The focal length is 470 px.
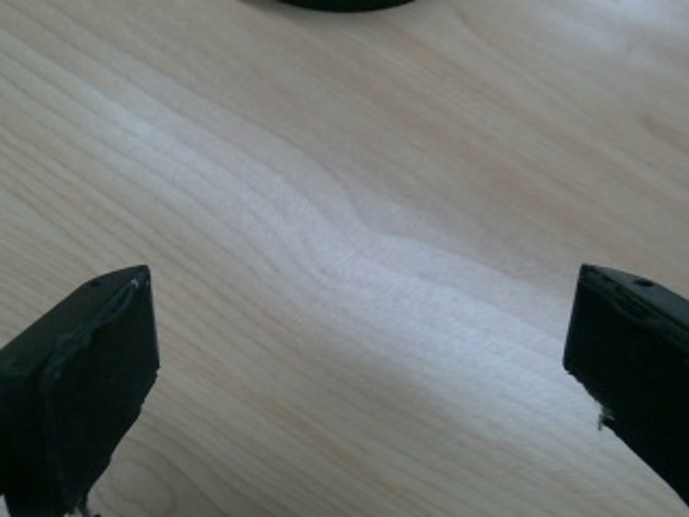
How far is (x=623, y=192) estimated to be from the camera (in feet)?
0.636

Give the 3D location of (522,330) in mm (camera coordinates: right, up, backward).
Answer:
(65, -26, -175)

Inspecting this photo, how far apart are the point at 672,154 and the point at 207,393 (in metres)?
0.209

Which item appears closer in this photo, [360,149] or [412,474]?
[412,474]

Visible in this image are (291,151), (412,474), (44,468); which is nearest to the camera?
(44,468)

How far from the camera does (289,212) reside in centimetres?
18.1

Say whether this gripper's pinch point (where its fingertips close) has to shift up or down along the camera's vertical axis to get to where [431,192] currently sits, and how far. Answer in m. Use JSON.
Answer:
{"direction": "up", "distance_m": 0.032}

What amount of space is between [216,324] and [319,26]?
13.7 cm

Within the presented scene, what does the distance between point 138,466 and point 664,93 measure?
25.7cm

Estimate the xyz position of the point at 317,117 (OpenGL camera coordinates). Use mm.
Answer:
(-11, 59, -194)

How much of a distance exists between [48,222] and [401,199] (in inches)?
5.40

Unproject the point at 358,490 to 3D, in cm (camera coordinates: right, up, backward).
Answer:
(0.4, -7.8, -15.7)

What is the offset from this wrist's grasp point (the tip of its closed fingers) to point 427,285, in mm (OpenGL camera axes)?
(28, -4, -65)

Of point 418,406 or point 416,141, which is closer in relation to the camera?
point 418,406

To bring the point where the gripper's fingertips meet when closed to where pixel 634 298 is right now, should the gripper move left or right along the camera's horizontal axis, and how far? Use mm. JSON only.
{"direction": "right", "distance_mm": 45}

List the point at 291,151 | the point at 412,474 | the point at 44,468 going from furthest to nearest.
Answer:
the point at 291,151
the point at 412,474
the point at 44,468

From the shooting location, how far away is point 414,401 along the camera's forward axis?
166 millimetres

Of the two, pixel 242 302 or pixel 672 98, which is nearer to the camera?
pixel 242 302

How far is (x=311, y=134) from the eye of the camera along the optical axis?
0.191 metres

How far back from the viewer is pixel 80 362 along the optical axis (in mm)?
65

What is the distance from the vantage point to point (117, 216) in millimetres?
176

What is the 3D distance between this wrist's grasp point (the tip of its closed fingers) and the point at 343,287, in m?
0.062

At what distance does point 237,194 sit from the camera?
0.182 m

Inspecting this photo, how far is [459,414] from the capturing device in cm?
16.6

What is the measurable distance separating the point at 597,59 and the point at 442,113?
3.02 inches

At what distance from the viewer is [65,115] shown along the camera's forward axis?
7.34 inches

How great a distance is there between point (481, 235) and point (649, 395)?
112 millimetres
